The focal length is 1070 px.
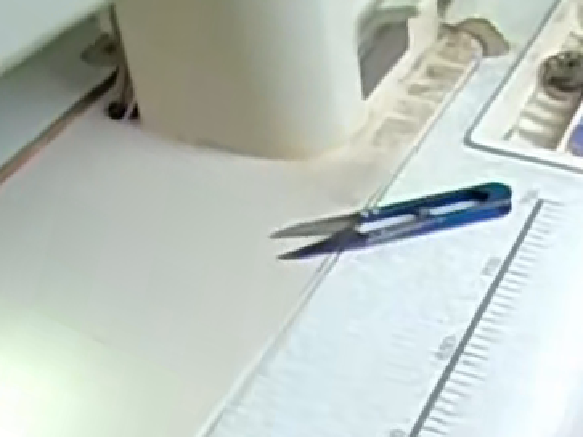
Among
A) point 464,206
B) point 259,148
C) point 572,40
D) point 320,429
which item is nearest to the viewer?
point 320,429

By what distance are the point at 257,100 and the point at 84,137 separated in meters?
0.100

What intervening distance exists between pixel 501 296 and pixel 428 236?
49 millimetres

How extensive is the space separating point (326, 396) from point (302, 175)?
5.26 inches

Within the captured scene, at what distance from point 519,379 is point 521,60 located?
221 millimetres

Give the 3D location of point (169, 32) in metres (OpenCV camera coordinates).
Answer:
(-0.055, -0.083, 0.485)

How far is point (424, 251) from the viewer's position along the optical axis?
459 mm

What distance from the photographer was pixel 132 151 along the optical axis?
53.1 centimetres

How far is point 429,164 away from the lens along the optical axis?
503 millimetres

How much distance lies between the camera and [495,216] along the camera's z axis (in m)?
0.466

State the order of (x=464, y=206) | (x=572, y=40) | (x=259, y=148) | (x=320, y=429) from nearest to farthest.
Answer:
(x=320, y=429)
(x=464, y=206)
(x=259, y=148)
(x=572, y=40)

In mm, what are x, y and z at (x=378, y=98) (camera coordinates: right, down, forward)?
(43, -60, 533)

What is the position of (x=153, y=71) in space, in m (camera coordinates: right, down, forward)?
(-0.065, -0.070, 0.514)

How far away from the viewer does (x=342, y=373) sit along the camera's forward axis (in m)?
0.408

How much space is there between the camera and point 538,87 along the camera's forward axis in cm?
55.7

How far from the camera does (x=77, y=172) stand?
53.6 cm

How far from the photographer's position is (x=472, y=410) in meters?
0.389

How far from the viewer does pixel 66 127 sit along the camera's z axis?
0.542 meters

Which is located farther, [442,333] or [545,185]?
[545,185]

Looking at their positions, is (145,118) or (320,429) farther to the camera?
(145,118)

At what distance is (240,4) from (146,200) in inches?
4.89

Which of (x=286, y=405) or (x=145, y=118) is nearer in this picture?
(x=286, y=405)

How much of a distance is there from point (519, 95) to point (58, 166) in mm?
238
